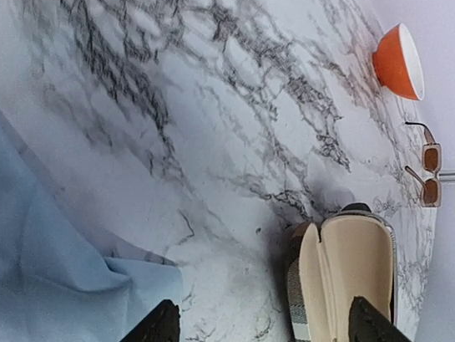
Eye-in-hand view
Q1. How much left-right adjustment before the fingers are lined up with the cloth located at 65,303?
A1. Left 3.1 inches

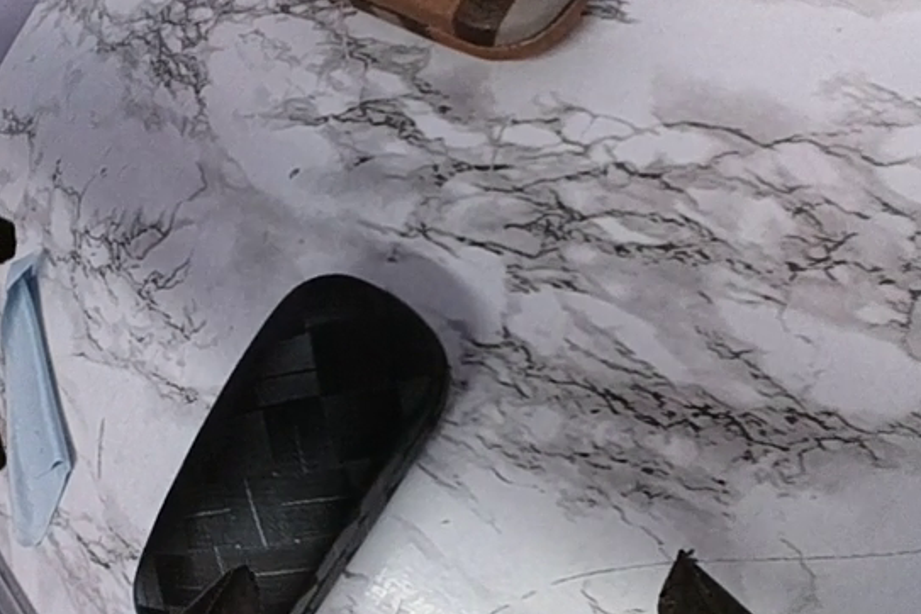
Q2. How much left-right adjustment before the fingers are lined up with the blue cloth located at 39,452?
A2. Left 8.8 inches

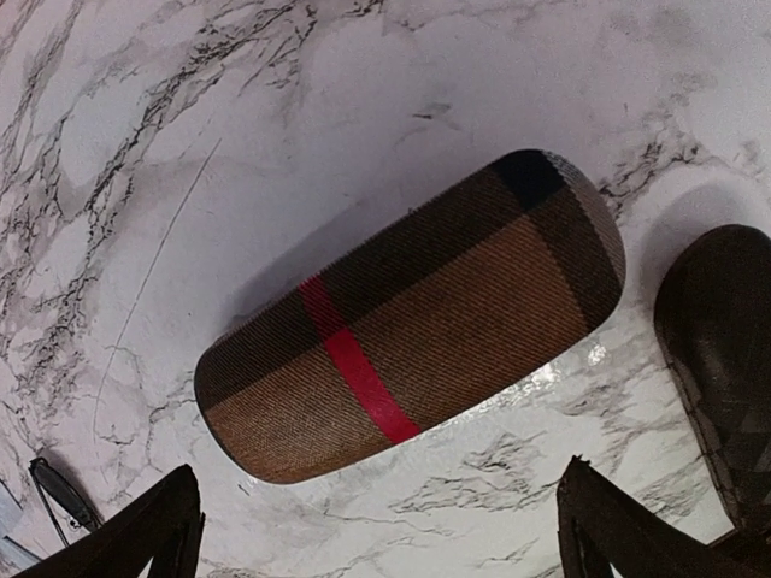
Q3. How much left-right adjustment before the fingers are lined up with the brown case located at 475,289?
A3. Right 1.0 inches

